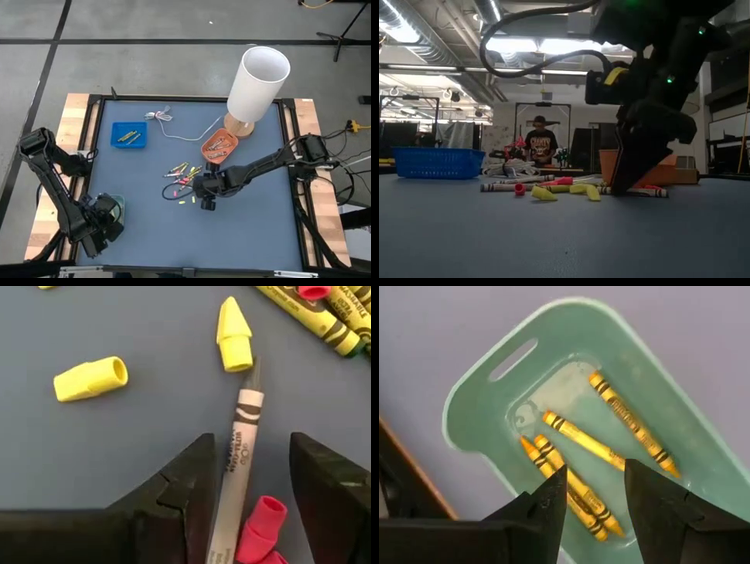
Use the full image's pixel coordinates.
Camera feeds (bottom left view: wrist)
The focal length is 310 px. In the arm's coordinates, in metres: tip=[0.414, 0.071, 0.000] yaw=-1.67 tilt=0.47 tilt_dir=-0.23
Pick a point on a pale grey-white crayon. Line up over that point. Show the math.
Pale grey-white crayon: pixel (242, 434)
Spot straight below the gripper: (255, 453)
Offset right in the picture ≈ -0.006 m
Offset up in the picture ≈ 0.006 m
Picture right, in the arm's axes = (cos(yaw), sin(yaw)) = (cos(-1.67), sin(-1.67)) = (-0.099, -0.995)
Picture up, in the arm's axes = (-sin(yaw), cos(yaw)) = (0.995, -0.099)
Move = offset right × picture right + offset up × picture up = -0.006 × (-0.099, -0.995) + 0.006 × (0.995, -0.099) = (0.007, 0.005) m
Target = tip + move = (0.414, 0.071) + (0.007, 0.005) = (0.421, 0.076) m
Length of the move = √(0.007² + 0.005²) = 0.009 m
Lined up to begin with (within 0.02 m)? 0.009 < 0.02, so yes
